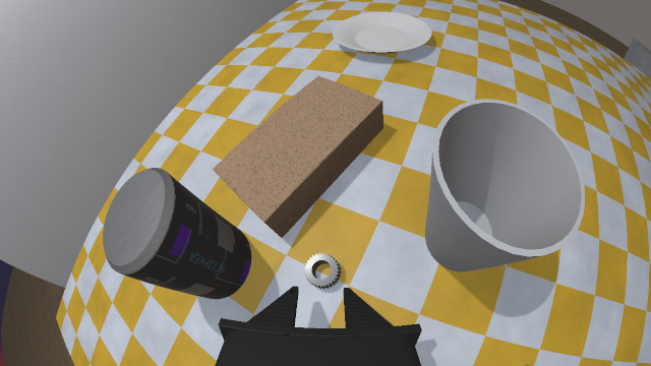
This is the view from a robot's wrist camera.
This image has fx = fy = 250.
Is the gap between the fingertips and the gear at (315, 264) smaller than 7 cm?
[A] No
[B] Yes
B
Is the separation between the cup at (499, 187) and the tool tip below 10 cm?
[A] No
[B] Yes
A
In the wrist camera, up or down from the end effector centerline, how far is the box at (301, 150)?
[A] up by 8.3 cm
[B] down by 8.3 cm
A
